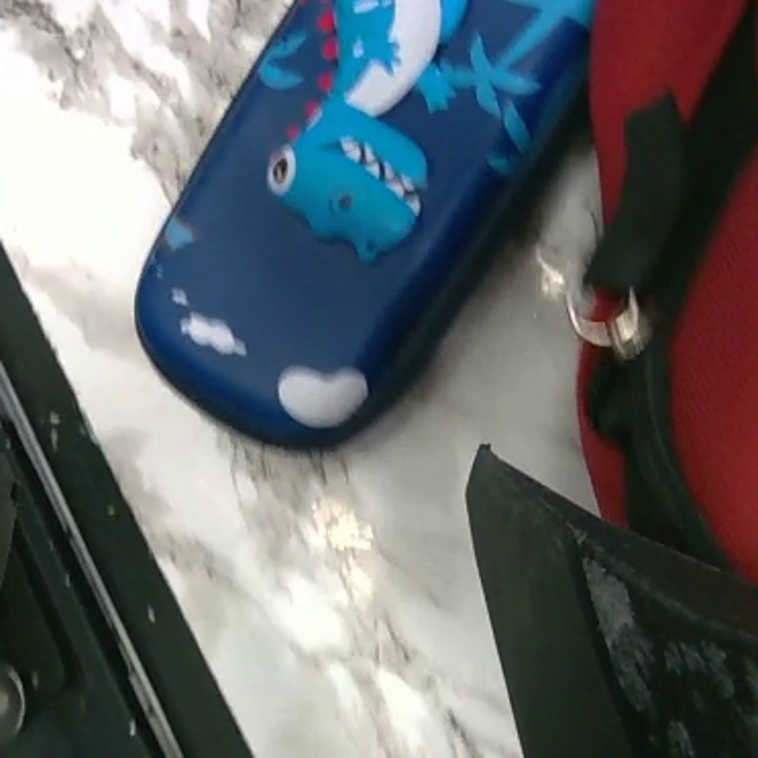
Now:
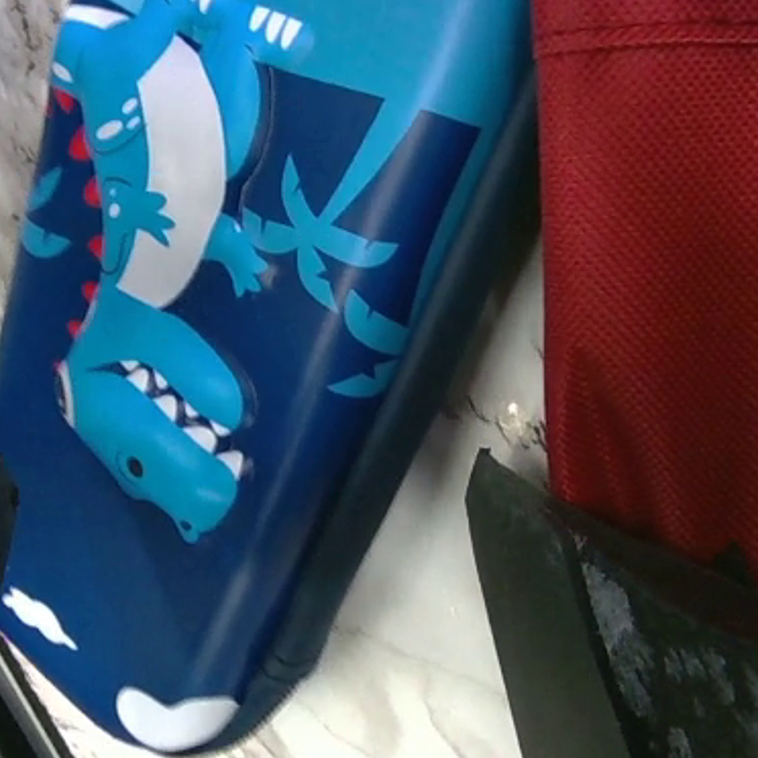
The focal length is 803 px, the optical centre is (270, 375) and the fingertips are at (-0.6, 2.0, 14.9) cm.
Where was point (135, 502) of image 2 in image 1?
[323, 241]
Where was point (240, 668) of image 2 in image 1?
[378, 359]
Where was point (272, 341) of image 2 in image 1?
[448, 138]
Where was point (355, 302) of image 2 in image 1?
[512, 114]
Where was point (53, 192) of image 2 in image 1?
[298, 47]
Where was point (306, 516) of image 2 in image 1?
[451, 248]
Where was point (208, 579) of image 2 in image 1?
[370, 289]
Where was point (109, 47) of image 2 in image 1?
out of view
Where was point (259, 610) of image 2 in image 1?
[402, 314]
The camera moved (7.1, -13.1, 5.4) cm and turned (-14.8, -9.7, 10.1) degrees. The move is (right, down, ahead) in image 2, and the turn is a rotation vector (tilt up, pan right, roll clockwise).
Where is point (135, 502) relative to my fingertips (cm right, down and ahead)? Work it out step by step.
Same point in image 1: (323, 241)
Lens distortion: small
Without the rotation = (323, 241) rotated by (14.8, 9.7, -10.1) degrees = (426, -14)
Disparity in y = -14 - 502 = -516 px
Pixels from centre = -14 - 375 = -389 px
Depth = (focal length * move down - pixels from centre * move ahead) / disparity = (803 * (-13.1) - (-389) * 5.4) / (-516) = (-10519.3 - (-2100.6)) / (-516) = -8418.7 / (-516) = 16.3 cm
Right of the camera = (x - centre x) * depth / focal length = (135 - 270) * 16.3 / 803 = -2.7 cm
Down from the camera = (y - centre y) * depth / focal length = (502 - 375) * 16.3 / 803 = 2.6 cm
Offset = (right, down, depth) - fingertips = (-2.7, 2.6, 16.3) - (-0.6, 2.0, 14.9) = (-2.1, 0.6, 1.4) cm
Between the fingers? maybe
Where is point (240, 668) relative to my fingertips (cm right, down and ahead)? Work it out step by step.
Same point in image 1: (378, 359)
Lens distortion: small
Without the rotation = (378, 359) rotated by (14.8, 9.7, -10.1) degrees = (505, 108)
Disparity in y = 108 - 668 = -560 px
Pixels from centre = 108 - 375 = -267 px
Depth = (focal length * move down - pixels from centre * move ahead) / disparity = (803 * (-13.1) - (-267) * 5.4) / (-560) = (-10519.3 - (-1441.8)) / (-560) = -9077.5 / (-560) = 16.2 cm
Right of the camera = (x - centre x) * depth / focal length = (240 - 270) * 16.2 / 803 = -0.6 cm
Down from the camera = (y - centre y) * depth / focal length = (668 - 375) * 16.2 / 803 = 5.9 cm
Offset = (right, down, depth) - fingertips = (-0.6, 5.9, 16.2) - (-0.6, 2.0, 14.9) = (0.0, 3.9, 1.3) cm
Between the fingers? no
